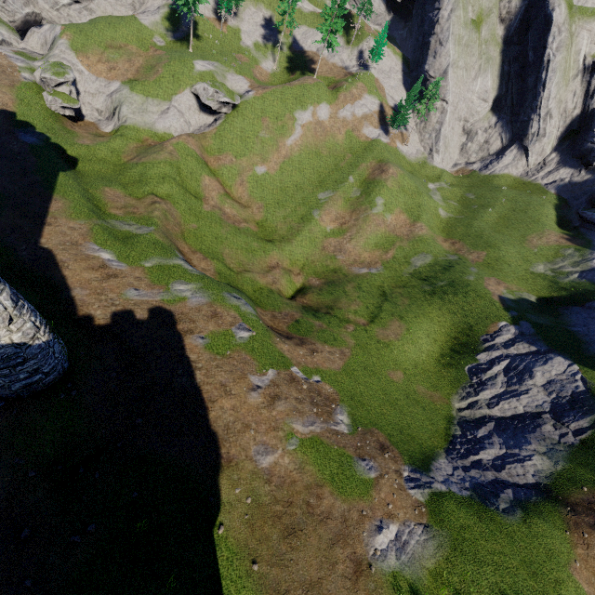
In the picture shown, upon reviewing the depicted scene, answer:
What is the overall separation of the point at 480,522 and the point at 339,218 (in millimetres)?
40713

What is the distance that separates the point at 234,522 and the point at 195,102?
55.8 metres

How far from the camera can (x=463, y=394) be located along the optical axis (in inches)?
1208

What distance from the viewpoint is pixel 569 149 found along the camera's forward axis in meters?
57.1

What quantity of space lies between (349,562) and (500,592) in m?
8.42

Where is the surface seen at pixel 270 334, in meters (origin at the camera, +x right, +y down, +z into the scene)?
(-2.50, 3.34, 27.09)

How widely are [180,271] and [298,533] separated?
21927 millimetres

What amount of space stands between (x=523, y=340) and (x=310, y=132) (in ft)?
152

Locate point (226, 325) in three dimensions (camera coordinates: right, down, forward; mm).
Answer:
(-5891, 2349, 24641)

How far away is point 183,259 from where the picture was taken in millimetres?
30031

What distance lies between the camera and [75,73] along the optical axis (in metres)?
44.0

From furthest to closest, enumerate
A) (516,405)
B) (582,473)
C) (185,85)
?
(185,85), (516,405), (582,473)

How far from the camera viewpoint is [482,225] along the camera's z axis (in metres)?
51.3

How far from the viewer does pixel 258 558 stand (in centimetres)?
1405

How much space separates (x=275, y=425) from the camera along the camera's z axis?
19.6 meters

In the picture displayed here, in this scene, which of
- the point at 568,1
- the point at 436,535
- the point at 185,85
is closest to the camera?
the point at 436,535

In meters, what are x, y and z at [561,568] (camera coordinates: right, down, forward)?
(14.91, 15.33, 16.83)

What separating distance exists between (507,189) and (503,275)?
2479cm

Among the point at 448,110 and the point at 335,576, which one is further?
the point at 448,110

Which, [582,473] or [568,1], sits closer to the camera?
[582,473]

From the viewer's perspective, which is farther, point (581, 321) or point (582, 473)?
point (581, 321)

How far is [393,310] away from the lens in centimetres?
3728

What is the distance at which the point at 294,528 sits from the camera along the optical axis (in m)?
15.5
